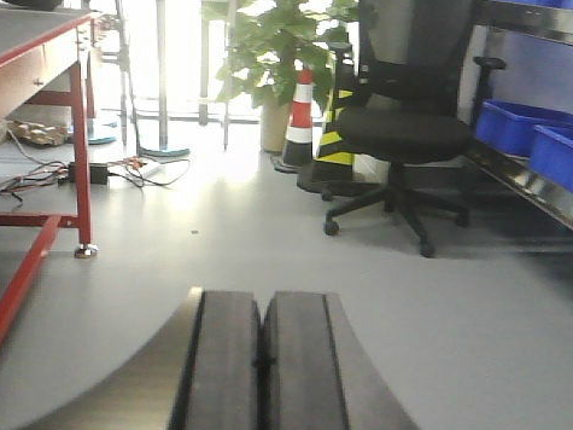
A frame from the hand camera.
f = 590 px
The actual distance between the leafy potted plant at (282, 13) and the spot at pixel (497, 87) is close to 1.05 metres.
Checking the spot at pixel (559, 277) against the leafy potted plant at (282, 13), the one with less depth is the spot at pixel (559, 277).
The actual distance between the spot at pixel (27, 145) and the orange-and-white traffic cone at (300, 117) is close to 1.45 metres.
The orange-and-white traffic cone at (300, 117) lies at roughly 2.97 metres from the camera.
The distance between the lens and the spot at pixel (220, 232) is 2.28 metres.
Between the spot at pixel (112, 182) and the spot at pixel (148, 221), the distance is 0.49 metres.
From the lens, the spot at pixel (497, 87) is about 2.75 metres away.
